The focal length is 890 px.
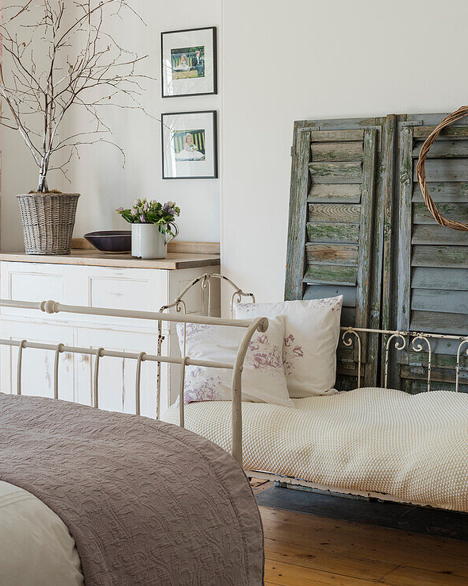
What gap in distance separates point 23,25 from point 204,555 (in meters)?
3.31

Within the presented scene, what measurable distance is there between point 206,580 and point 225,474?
0.23m

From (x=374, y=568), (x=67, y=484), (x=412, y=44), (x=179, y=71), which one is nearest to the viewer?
(x=67, y=484)

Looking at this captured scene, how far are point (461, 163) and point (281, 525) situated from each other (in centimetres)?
142

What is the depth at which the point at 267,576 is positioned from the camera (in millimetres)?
2673

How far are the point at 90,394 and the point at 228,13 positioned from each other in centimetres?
170

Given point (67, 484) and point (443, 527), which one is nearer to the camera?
point (67, 484)

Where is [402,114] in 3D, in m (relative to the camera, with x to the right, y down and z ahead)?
(0.63, -0.66, 3.25)

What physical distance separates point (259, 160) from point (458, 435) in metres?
1.53

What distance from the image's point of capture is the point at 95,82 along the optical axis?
4.40 m

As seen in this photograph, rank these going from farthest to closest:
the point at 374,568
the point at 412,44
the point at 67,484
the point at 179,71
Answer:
1. the point at 179,71
2. the point at 412,44
3. the point at 374,568
4. the point at 67,484

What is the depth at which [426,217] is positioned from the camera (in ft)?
10.4

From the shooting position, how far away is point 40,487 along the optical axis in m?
1.58

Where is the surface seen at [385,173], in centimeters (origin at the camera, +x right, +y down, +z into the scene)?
(57, -44, 326)

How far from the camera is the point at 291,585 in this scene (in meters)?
2.60

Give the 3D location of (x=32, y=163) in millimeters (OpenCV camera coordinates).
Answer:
(-1017, -654, 4515)

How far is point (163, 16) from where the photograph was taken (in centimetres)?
419

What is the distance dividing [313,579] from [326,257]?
1.24m

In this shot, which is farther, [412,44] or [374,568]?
[412,44]

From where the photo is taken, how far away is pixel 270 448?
282 cm

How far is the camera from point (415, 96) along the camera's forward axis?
3249mm

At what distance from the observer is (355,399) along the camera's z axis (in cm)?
309
